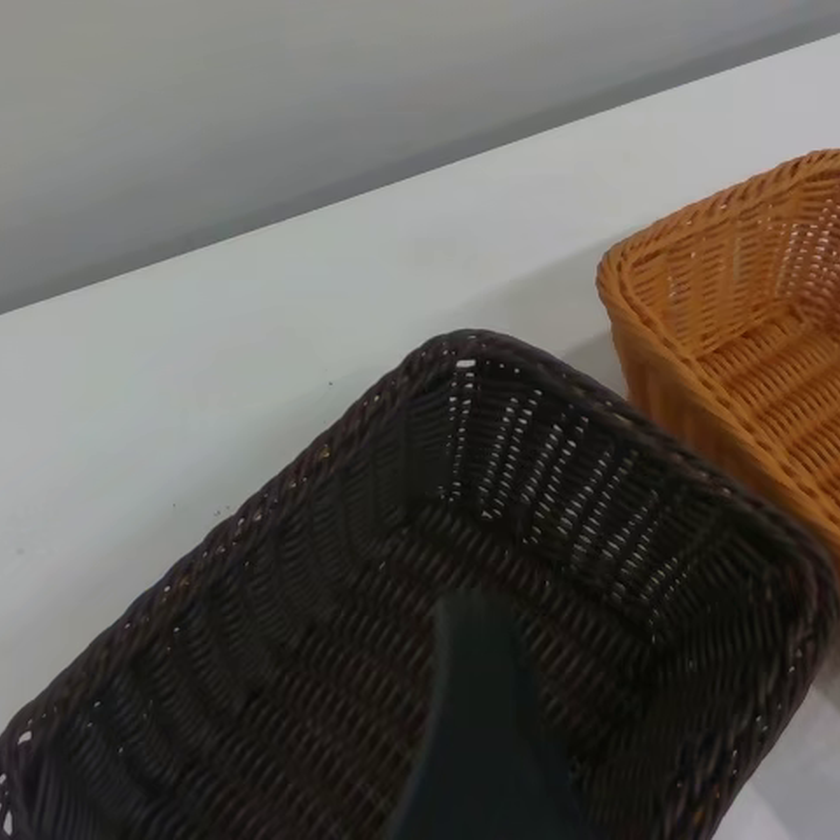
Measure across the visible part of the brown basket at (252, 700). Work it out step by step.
Physical size ≈ 18.4 cm
Edge pixels: (406, 359), (406, 779)
Size in pixels = 779 − 359 = 420 px
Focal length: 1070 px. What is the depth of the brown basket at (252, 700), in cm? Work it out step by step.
Distance = focal length × physical size ÷ size in pixels = 1070 × 18.4 ÷ 420 = 46.9 cm
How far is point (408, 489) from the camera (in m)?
0.54
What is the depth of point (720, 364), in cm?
62.4
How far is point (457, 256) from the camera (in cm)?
70.3
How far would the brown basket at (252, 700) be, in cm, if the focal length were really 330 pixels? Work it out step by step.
Distance = focal length × physical size ÷ size in pixels = 330 × 18.4 ÷ 420 = 14.5 cm
